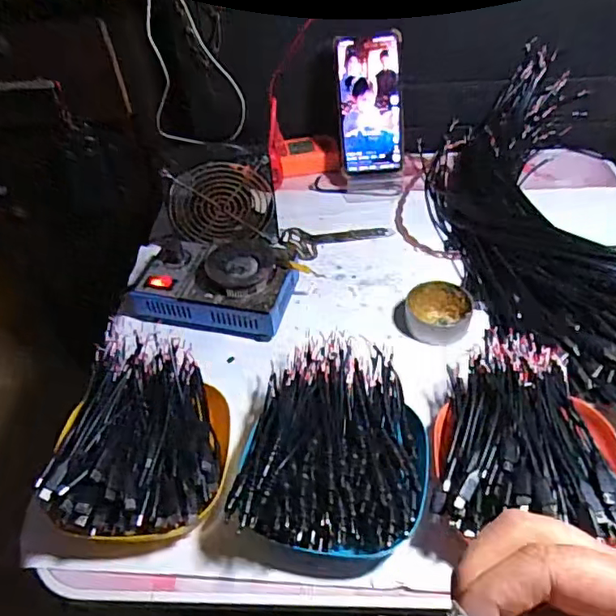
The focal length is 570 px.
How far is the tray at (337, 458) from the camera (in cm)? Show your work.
Edges: (333, 332), (333, 556)
Actual size across the view: about 17.3 cm
Size in the image = 556 - 332 = 224 px
Depth = focal length * actual size / size in the image = 570 * 17.3 / 224 = 44.0 cm
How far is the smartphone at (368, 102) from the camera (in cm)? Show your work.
Edges: (367, 37), (376, 173)
Actual size across the view: about 16.6 cm
Size in the image = sqrt((376 - 367)^2 + (173 - 37)^2) = 136 px
Depth = focal length * actual size / size in the image = 570 * 16.6 / 136 = 69.6 cm
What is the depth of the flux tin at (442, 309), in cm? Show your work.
Edges: (404, 310), (473, 310)
Actual size across the view: about 6.8 cm
Size in the image = 473 - 404 = 69 px
Depth = focal length * actual size / size in the image = 570 * 6.8 / 69 = 56.2 cm
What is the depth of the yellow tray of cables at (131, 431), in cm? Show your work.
Edges: (179, 340), (88, 537)
Actual size across the view: about 17.6 cm
Size in the image = sqrt((179 - 88)^2 + (537 - 340)^2) = 217 px
Depth = focal length * actual size / size in the image = 570 * 17.6 / 217 = 46.2 cm
